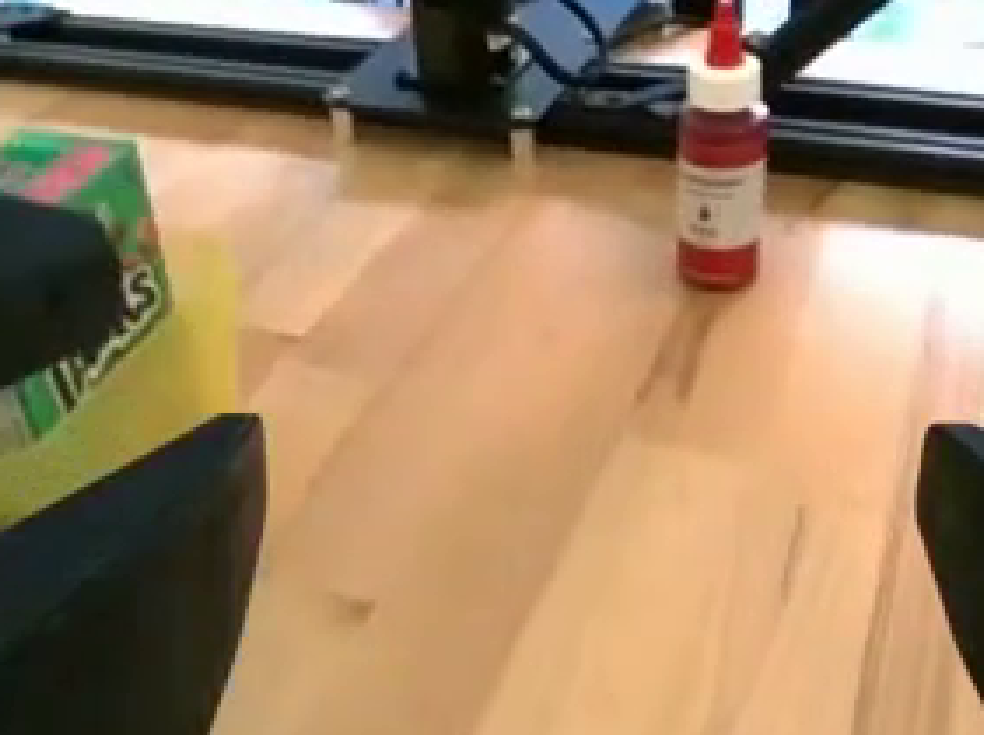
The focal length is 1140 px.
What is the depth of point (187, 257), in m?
0.40
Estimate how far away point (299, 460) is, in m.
0.41
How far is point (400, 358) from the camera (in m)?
0.45
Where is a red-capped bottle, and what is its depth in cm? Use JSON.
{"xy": [716, 155], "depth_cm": 44.7}
